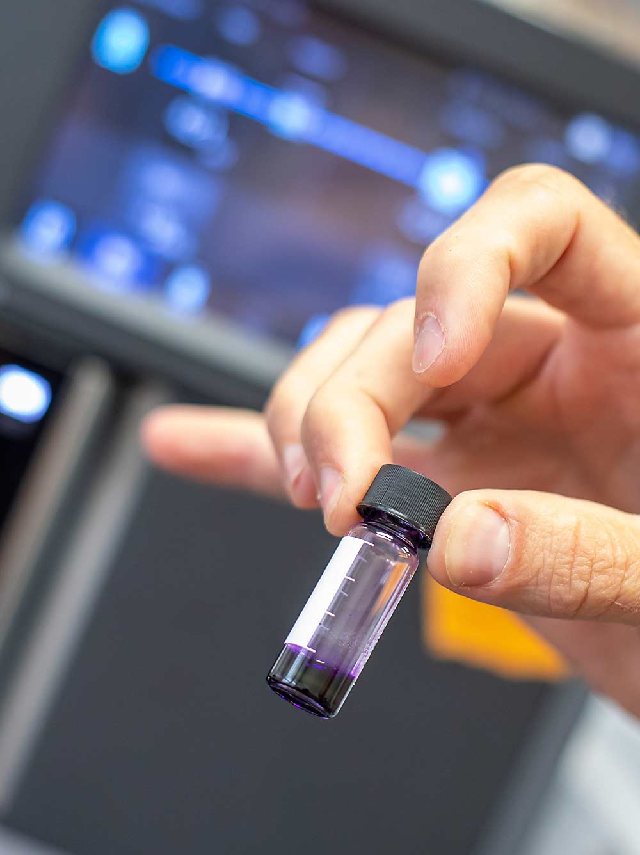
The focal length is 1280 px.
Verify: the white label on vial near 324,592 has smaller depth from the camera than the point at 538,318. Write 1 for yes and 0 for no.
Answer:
1
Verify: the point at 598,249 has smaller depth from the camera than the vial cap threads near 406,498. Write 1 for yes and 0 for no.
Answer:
0
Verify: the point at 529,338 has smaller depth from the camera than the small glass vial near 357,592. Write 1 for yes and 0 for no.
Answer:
0
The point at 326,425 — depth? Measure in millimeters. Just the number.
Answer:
250
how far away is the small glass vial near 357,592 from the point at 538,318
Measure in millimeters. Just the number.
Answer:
95
